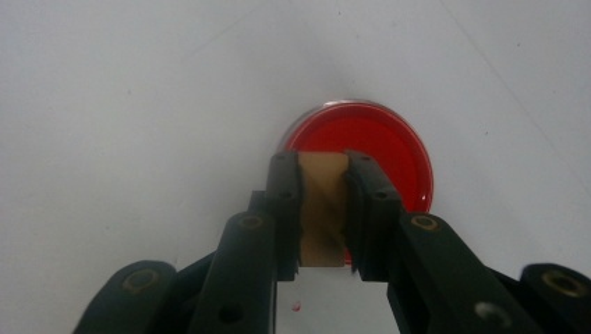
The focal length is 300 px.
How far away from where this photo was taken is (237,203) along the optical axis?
0.146 m

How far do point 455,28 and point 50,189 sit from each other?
0.731ft

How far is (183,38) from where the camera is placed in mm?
146

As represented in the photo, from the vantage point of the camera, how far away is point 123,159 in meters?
0.139

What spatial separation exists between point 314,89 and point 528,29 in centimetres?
14.1

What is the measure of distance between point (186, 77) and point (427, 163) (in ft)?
0.408

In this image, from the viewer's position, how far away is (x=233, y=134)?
0.148m

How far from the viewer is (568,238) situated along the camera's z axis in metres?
0.178

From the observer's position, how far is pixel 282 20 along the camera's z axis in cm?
15.5

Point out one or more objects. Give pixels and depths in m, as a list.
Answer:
- wooden stamp (321, 209): 0.101 m

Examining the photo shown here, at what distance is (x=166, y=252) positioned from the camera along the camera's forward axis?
13.9cm

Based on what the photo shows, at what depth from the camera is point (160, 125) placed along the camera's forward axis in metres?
0.142

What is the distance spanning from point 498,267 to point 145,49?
0.218 m

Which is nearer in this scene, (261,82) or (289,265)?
(289,265)

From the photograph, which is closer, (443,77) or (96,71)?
(96,71)

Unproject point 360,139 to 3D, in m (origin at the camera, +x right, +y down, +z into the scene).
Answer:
(0.032, -0.013, 0.147)

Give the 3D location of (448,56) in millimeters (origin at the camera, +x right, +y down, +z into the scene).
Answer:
(87, -63, 171)
